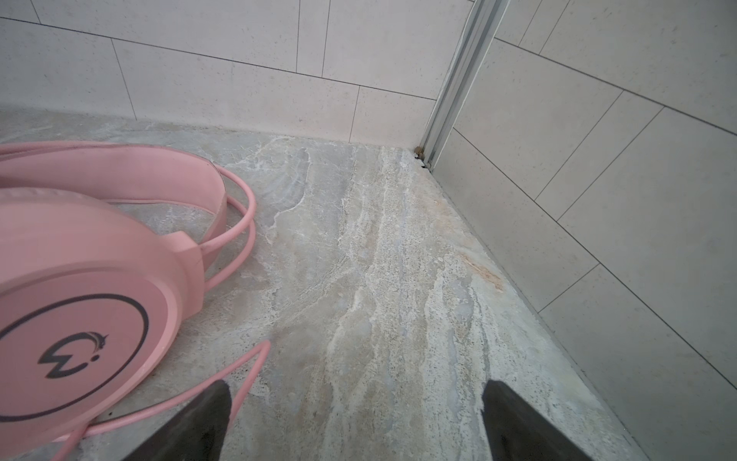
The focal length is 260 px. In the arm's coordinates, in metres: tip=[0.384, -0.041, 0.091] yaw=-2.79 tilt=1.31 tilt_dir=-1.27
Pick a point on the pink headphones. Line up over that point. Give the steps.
Pink headphones: at (80, 299)
Spot straight below the gripper: (324, 453)
Gap right in the picture ≈ -0.106 m
Gap up in the picture ≈ 0.026 m
Picture right, in the arm's axes = (cos(yaw), sin(yaw)) = (cos(-2.79), sin(-2.79)) = (-0.939, -0.344)
Picture up, in the arm's axes = (-sin(yaw), cos(yaw)) = (0.344, -0.939)
Move = gap right × picture right + gap up × picture up = -0.106 × (-0.939, -0.344) + 0.026 × (0.344, -0.939) = (0.108, 0.012) m
Goal = tip + move = (0.384, -0.041) + (0.108, 0.012) = (0.492, -0.029) m
Length of the move = √(0.108² + 0.012²) = 0.109 m
Lined up already (within 0.02 m)? 0.109 ≥ 0.02, so no
